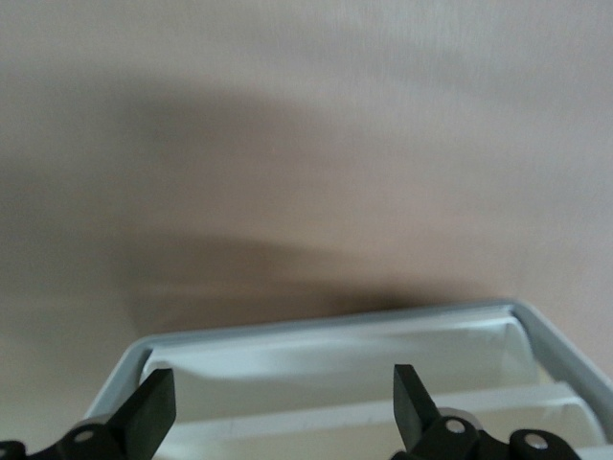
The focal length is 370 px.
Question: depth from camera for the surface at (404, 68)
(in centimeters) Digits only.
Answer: 20.1

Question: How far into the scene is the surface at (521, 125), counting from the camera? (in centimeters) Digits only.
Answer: 21.6

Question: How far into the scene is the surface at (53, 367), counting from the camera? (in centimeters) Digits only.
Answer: 27.8

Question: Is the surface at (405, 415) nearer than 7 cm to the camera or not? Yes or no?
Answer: no

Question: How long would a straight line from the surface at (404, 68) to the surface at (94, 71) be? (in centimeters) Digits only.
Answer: 16.6

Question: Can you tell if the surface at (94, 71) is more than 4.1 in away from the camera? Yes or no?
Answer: yes

